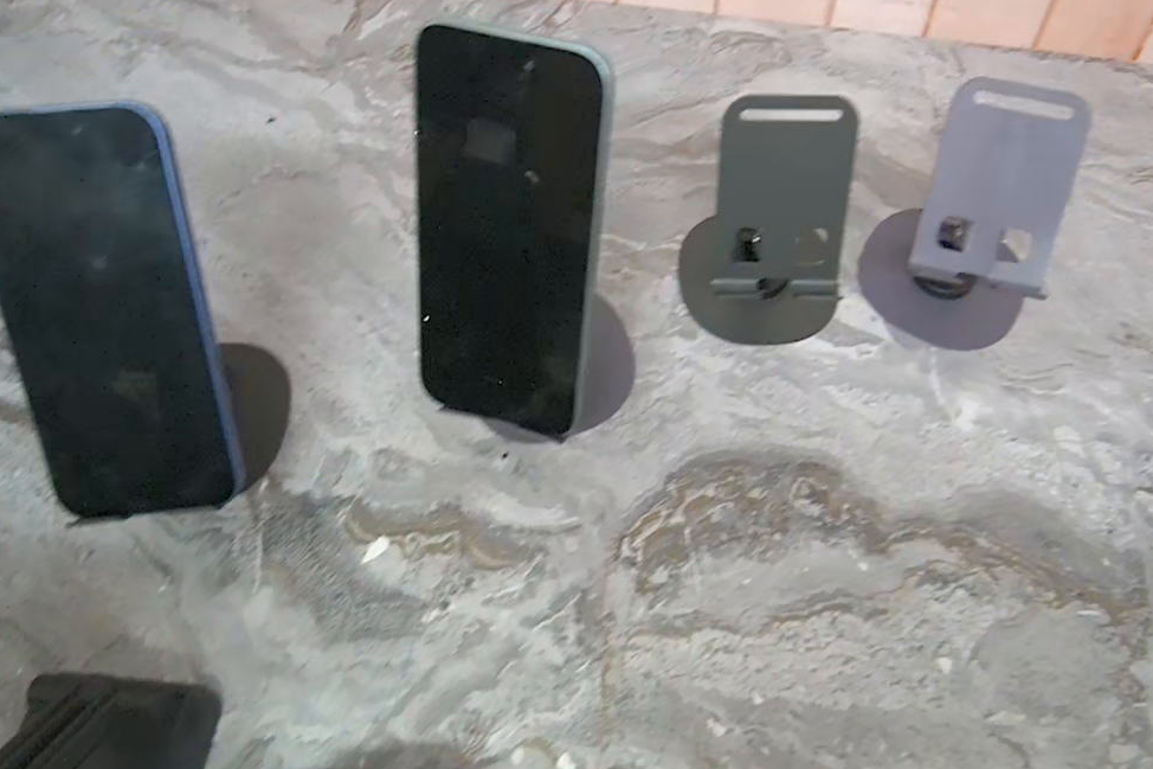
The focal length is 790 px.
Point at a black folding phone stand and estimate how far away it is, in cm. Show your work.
Pixel: (761, 255)
Endpoints: (751, 343), (779, 95)
Span in the image = sqrt((779 - 751)^2 + (343 - 95)^2) = 250 px
Actual span ≈ 11.7 cm
Depth = focal length * actual span / span in the image = 790 * 11.7 / 250 = 37.0 cm
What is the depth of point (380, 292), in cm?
41.3
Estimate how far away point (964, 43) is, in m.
0.518
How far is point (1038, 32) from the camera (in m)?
0.505
